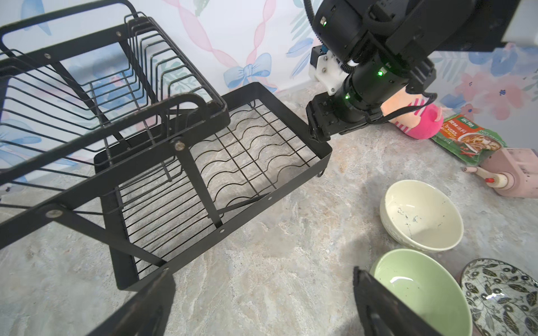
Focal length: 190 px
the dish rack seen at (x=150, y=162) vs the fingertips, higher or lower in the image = higher
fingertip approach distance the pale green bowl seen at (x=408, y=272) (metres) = 0.139
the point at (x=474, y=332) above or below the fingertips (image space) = below
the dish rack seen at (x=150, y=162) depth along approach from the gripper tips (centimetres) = 8.9
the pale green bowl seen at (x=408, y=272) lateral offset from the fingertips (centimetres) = right 23.2
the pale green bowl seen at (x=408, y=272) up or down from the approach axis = down
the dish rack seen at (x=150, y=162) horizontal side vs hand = left
